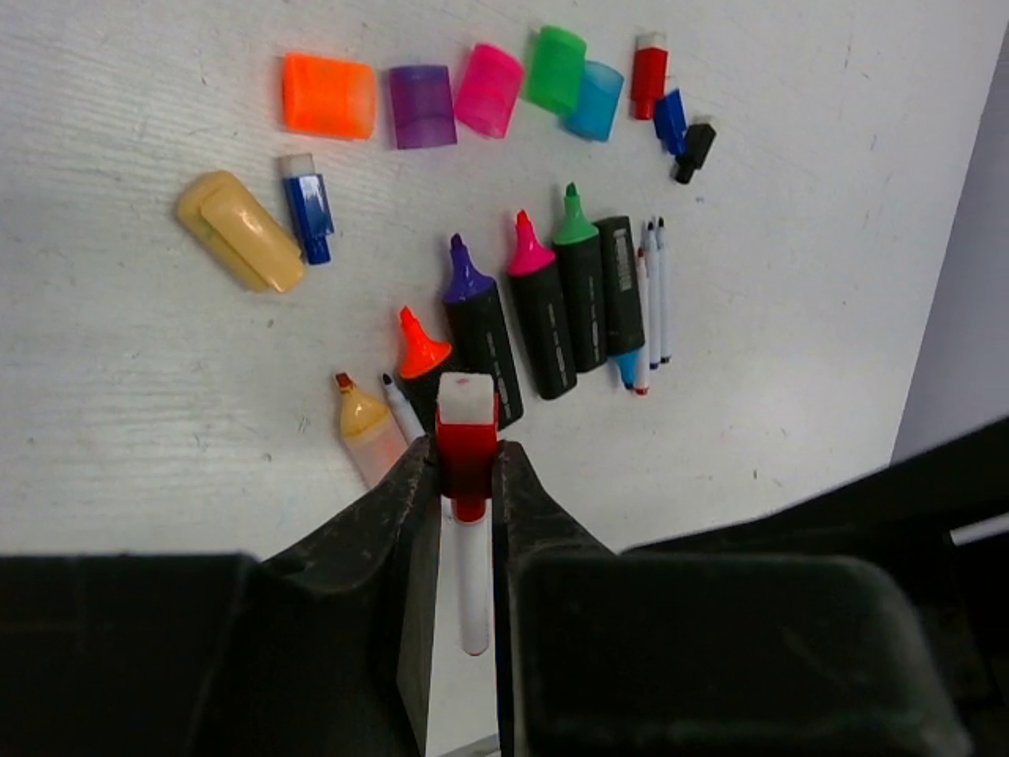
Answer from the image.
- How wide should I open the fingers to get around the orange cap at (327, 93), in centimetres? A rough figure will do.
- Looks like 3 centimeters.
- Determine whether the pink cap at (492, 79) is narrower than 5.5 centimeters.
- yep
